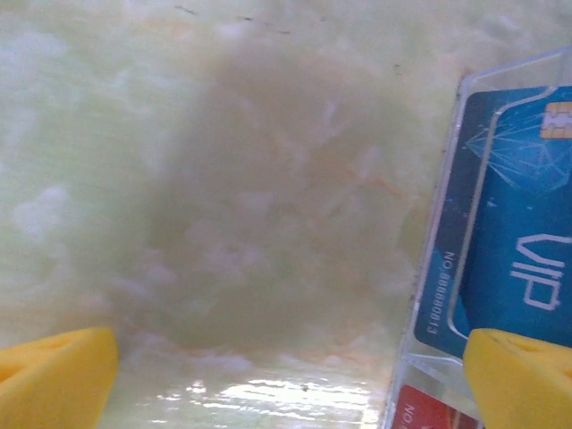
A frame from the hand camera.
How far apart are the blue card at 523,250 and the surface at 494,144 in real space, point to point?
Approx. 3.4 cm.
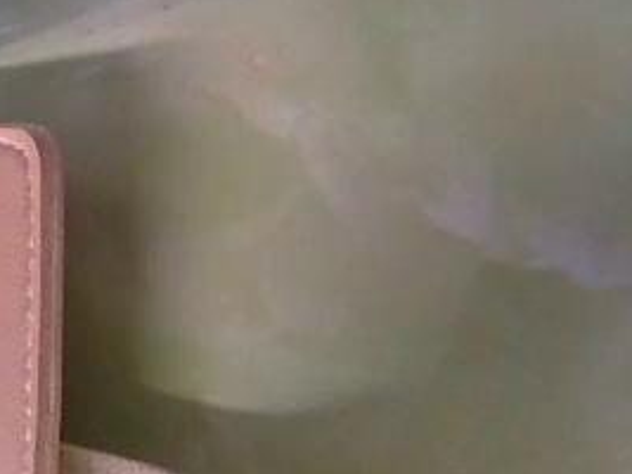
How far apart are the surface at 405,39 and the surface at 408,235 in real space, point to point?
Approx. 2.2 cm.
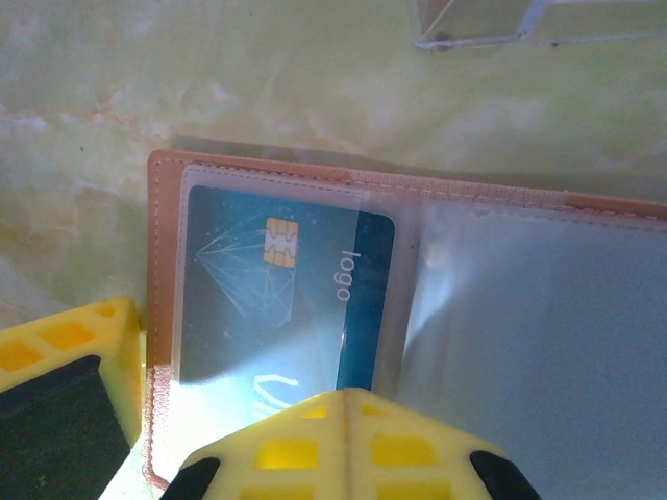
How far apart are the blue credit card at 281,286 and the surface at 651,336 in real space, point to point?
Approx. 7.3 cm.
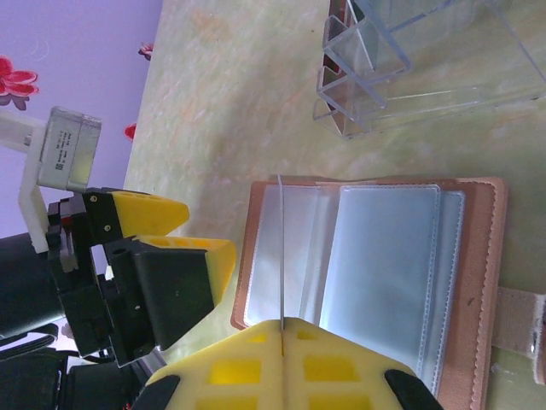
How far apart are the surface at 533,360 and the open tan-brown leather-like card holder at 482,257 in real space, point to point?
Approx. 3.7 cm.
